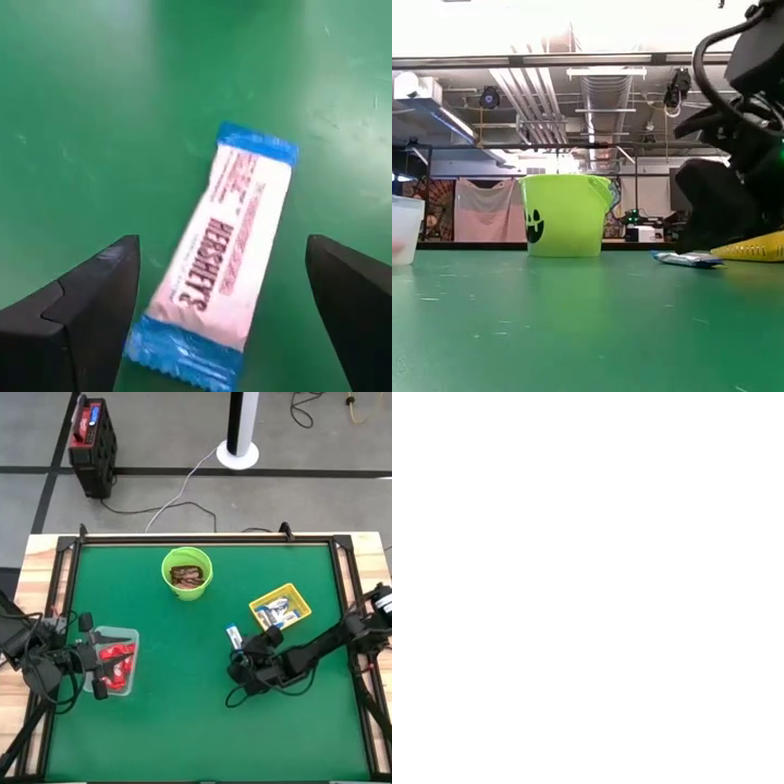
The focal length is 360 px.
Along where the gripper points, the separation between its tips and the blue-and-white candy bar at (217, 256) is 0.01 metres.
